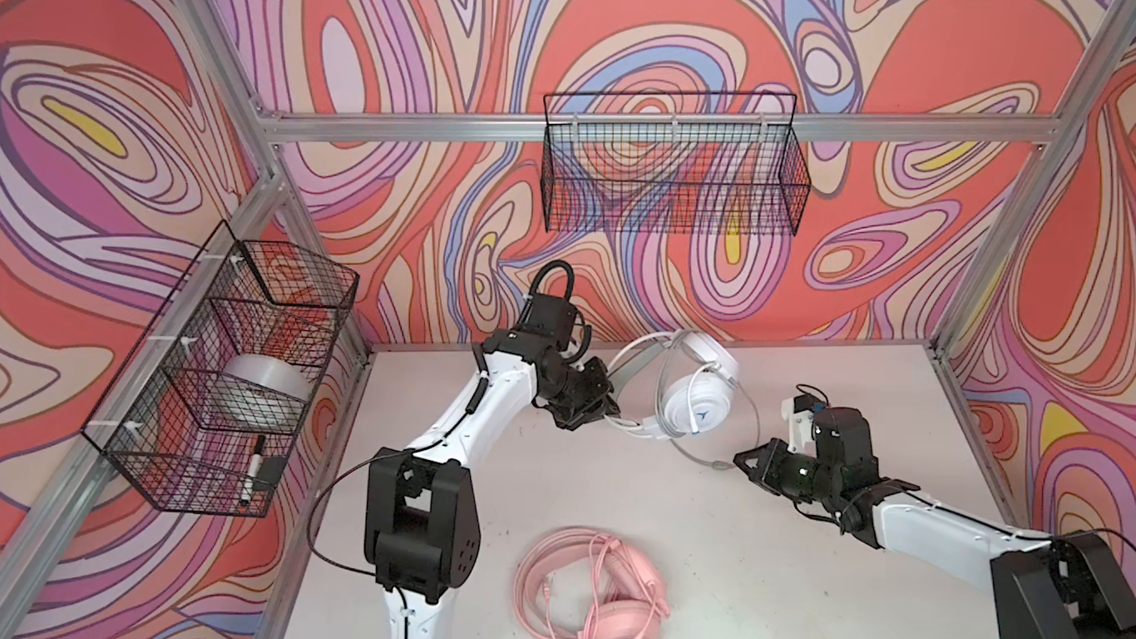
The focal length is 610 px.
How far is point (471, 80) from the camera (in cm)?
90.0
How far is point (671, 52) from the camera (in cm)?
88.2
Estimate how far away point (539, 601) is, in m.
0.90
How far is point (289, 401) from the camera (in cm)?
72.6
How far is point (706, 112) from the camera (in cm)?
94.7
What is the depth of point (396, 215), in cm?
105.9
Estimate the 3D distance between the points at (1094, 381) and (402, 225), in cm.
112.1
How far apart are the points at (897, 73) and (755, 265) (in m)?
0.38
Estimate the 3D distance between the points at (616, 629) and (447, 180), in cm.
75.6
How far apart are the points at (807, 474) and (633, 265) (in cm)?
54.8
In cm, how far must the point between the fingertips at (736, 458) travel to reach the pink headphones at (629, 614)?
28.4
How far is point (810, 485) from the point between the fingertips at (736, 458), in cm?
14.6
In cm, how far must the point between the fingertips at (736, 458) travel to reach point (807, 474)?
14.9
